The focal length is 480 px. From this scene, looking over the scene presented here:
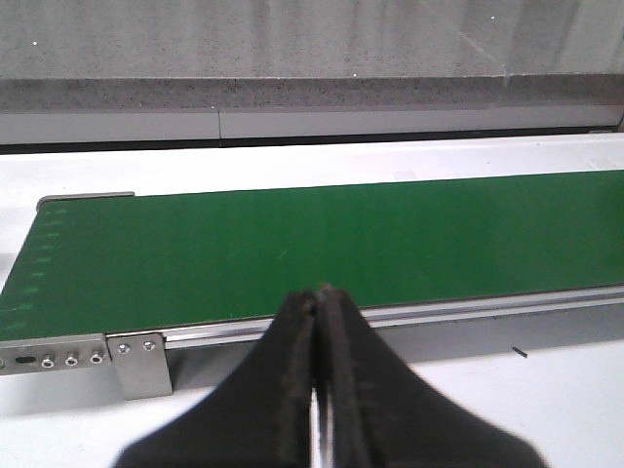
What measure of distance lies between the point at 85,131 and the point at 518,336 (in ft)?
1.736

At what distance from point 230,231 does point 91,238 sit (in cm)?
10.7

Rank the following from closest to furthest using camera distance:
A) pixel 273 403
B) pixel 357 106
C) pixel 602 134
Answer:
1. pixel 273 403
2. pixel 357 106
3. pixel 602 134

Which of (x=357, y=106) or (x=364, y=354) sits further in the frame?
(x=357, y=106)

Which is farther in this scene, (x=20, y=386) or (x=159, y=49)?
(x=159, y=49)

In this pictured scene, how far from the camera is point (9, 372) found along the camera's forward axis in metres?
0.304

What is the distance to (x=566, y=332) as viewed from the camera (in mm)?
413

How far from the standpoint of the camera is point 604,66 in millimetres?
666

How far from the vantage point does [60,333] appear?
1.001 ft

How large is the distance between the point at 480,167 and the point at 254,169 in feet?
0.951

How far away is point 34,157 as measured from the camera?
22.93 inches

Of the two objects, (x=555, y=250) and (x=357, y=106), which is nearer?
(x=555, y=250)

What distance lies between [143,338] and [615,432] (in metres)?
0.335

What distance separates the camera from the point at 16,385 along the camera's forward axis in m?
0.350

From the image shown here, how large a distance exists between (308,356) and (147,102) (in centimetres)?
54.2

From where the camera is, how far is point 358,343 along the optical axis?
0.294ft

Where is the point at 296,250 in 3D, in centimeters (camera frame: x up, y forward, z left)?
(-3.0, 37.9, 1.3)

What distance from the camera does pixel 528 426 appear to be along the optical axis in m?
0.344

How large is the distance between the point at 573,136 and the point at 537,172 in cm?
13.3

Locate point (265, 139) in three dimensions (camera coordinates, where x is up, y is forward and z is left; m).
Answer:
(0.097, 0.639, 0.063)

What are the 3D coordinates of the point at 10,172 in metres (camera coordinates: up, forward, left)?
(0.046, 0.556, 0.349)

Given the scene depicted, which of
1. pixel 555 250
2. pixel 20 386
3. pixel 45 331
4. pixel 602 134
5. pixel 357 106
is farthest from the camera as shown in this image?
pixel 602 134

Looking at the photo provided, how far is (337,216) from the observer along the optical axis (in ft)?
1.364
